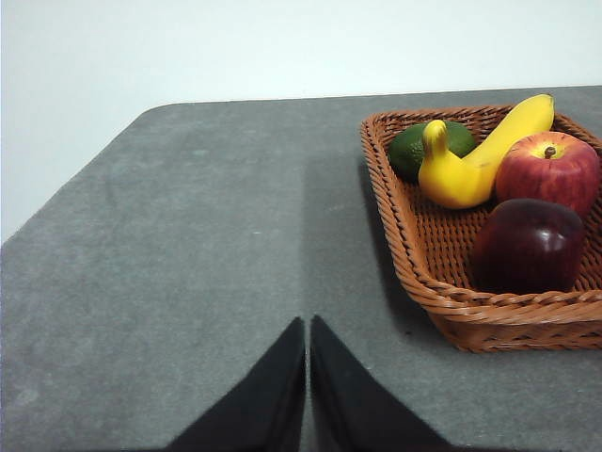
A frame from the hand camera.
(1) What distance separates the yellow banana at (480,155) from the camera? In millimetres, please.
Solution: 359 millimetres
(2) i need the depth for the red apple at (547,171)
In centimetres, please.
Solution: 29.9 centimetres
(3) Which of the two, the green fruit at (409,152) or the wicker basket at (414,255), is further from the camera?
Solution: the green fruit
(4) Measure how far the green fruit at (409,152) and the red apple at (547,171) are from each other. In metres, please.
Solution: 0.122 metres
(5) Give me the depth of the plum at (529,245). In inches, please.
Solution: 9.7 inches
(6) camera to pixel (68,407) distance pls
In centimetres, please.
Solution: 23.7 centimetres
